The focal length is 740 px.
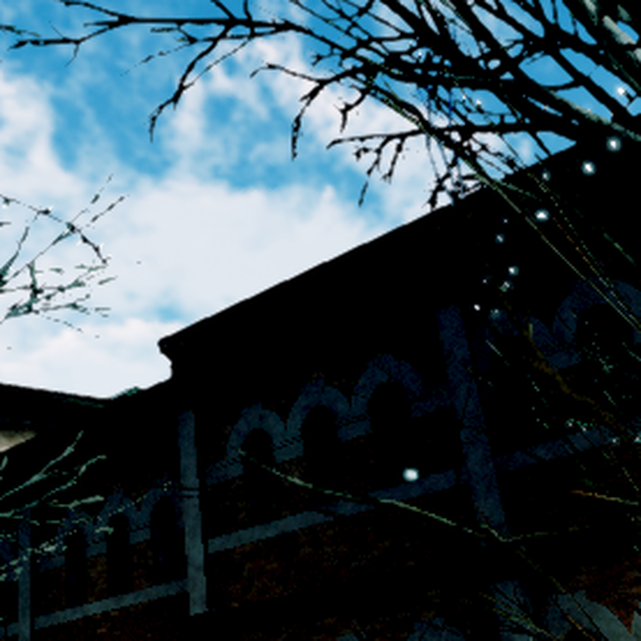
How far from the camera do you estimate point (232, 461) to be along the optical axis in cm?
944

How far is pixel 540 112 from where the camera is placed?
314cm

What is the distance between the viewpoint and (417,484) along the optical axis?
7631 mm

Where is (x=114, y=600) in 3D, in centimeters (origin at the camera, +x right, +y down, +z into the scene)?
(-277, 393, 1100)

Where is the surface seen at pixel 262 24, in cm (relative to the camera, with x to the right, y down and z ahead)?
(-25, -145, 371)

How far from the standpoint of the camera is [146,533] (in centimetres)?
1099

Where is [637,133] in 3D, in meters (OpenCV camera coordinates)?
(1.33, -0.78, 2.90)

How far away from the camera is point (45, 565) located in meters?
12.3

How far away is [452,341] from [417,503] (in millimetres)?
1731

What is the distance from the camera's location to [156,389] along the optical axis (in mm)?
10933

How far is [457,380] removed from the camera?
751 cm

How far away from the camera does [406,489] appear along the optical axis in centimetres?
771

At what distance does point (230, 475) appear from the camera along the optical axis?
944 centimetres
